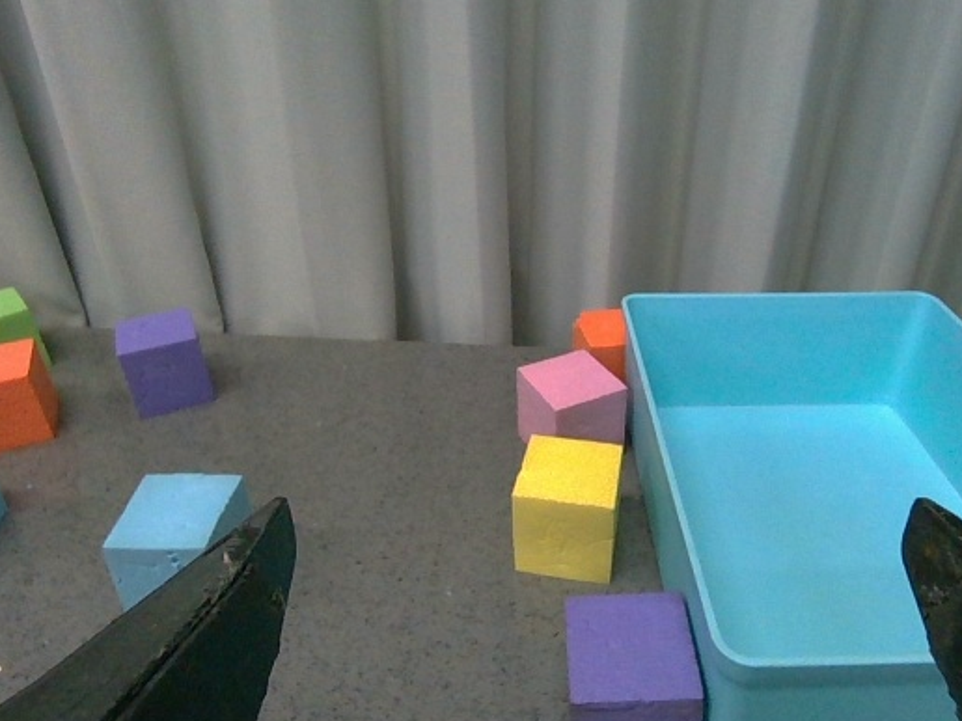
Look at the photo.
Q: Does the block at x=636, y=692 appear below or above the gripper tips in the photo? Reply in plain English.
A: The block at x=636, y=692 appears below the gripper tips in the photo.
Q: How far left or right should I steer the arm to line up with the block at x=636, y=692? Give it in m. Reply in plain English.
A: In the left-right direction, the block at x=636, y=692 is displaced from the claw by 0.041 m right.
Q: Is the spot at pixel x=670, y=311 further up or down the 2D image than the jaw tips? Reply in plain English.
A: The spot at pixel x=670, y=311 is further up in the 2D image.
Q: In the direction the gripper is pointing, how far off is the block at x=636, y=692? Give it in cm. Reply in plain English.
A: The remaining forward travel before the fingers are even with the block at x=636, y=692 is 13.0 cm.
